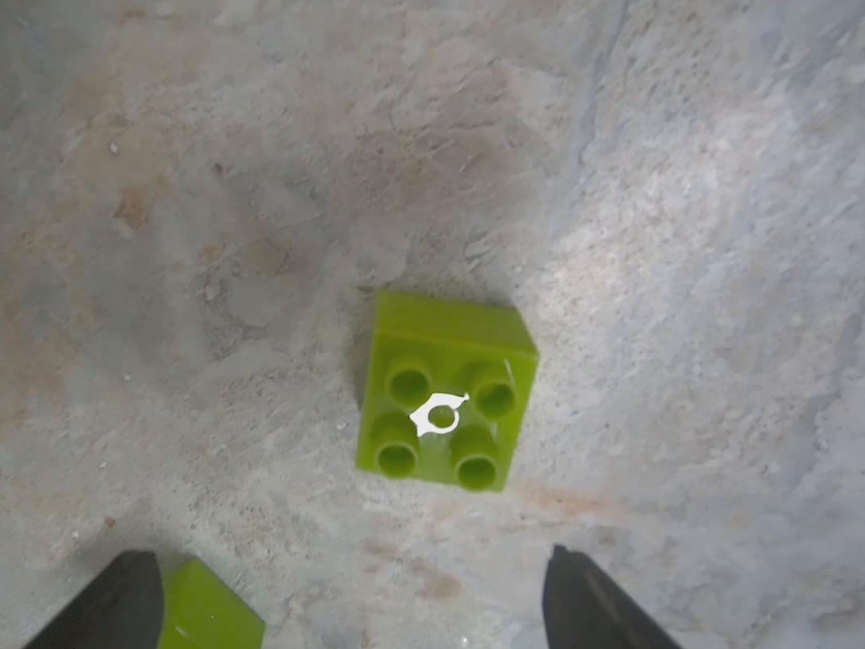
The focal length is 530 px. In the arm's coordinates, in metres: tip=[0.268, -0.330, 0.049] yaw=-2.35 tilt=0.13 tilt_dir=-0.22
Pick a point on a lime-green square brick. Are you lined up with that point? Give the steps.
Lime-green square brick: at (457, 349)
Going straight down, the gripper lands at: (364, 438)
Offset right in the picture ≈ 0.018 m
Offset up in the picture ≈ 0.032 m
Picture right, in the arm's axes = (cos(yaw), sin(yaw)) = (cos(-2.35), sin(-2.35)) = (-0.703, -0.711)
Picture up, in the arm's axes = (-sin(yaw), cos(yaw)) = (0.711, -0.703)
Move = offset right * picture right + offset up * picture up = 0.018 * (-0.703, -0.711) + 0.032 * (0.711, -0.703) = (0.010, -0.035) m
Target = tip + move = (0.268, -0.330) + (0.010, -0.035) = (0.278, -0.365) m
Length of the move = sqrt(0.010^2 + (-0.035)^2) = 0.036 m
Lined up (within 0.02 m)? 0.036 >= 0.02, so no
